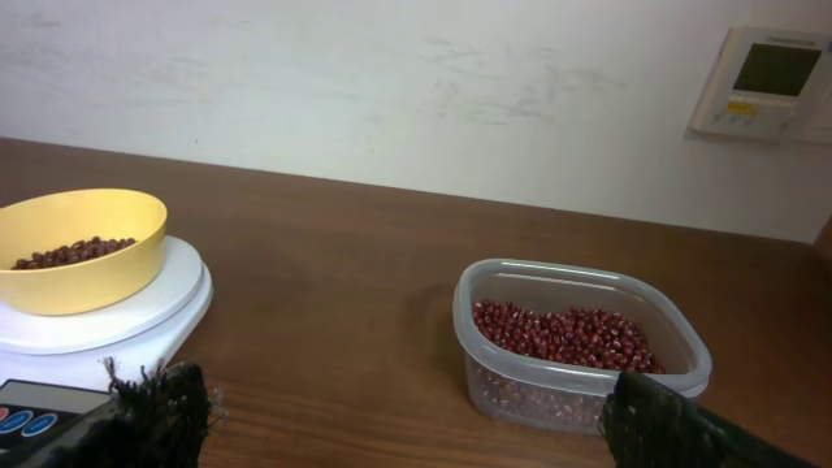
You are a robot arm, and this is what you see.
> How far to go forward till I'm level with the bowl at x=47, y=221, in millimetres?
230
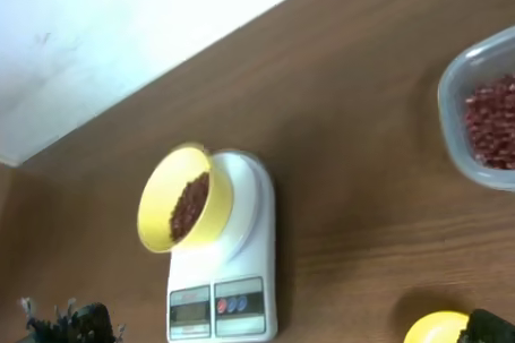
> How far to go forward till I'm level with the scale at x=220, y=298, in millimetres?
241
